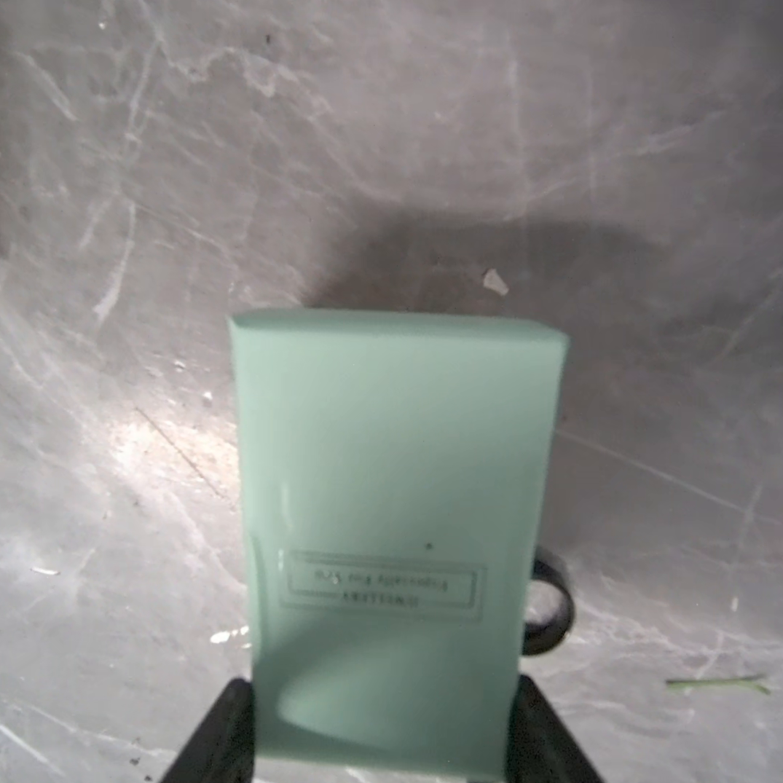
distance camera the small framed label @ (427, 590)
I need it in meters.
approx. 0.082 m
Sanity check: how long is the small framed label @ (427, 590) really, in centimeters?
approx. 3.3 cm
